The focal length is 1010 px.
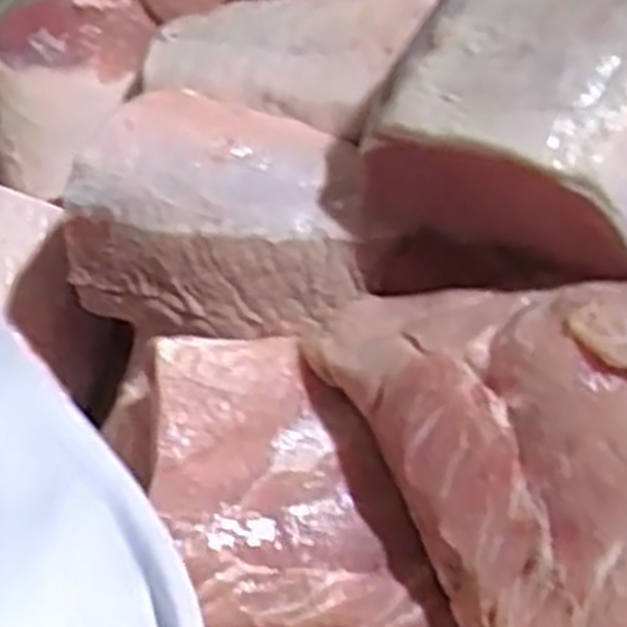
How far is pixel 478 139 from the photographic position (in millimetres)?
382

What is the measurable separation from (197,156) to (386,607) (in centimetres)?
21.0

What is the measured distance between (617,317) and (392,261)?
0.335ft

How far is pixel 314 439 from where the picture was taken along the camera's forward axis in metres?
0.421

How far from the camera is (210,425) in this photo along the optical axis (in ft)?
1.343

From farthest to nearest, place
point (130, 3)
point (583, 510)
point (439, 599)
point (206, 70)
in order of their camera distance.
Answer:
point (130, 3)
point (206, 70)
point (439, 599)
point (583, 510)

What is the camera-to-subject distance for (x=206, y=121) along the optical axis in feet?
1.532

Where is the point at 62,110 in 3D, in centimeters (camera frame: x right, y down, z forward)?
(-14.1, -11.4, 57.2)

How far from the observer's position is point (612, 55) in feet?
1.287

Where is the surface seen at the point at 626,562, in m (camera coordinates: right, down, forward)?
(0.121, 0.096, 0.387)

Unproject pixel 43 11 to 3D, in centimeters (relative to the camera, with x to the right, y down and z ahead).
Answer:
(-15.9, -17.8, 60.2)

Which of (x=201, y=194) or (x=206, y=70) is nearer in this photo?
(x=201, y=194)

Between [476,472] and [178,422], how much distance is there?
11.8cm

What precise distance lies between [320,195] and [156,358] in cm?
10.3

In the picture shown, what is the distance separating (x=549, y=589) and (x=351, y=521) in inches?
3.27

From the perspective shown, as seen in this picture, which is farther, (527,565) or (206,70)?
(206,70)

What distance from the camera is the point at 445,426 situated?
0.382 m

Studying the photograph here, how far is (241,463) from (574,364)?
13.7 centimetres

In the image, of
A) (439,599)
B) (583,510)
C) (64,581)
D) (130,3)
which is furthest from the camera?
(130,3)

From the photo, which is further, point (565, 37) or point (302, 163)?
point (302, 163)

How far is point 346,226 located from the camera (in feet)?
1.432

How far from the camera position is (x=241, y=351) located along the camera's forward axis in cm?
42.4

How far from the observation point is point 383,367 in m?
0.398
